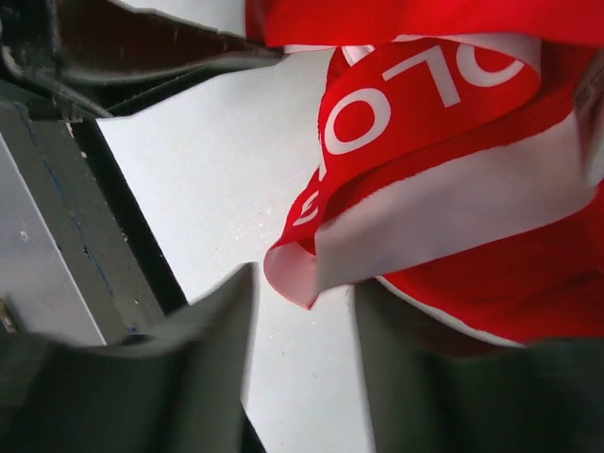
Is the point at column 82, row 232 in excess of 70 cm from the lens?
No.

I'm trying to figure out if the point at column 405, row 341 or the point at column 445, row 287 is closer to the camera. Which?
The point at column 405, row 341.

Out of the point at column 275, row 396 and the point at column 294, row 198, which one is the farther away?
The point at column 275, row 396.

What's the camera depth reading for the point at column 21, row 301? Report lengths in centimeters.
49.3 cm.

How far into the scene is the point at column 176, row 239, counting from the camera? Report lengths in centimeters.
26.6 cm.

